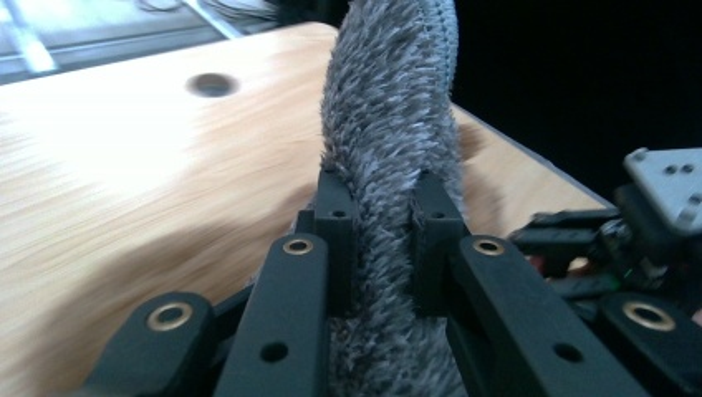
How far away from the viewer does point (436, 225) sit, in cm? 8.2 cm
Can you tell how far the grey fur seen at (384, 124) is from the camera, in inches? 3.9 in
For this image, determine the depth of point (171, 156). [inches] 12.9 in
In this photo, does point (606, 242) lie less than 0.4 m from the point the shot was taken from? yes
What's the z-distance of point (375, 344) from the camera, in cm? 8.8 cm
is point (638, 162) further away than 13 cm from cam yes
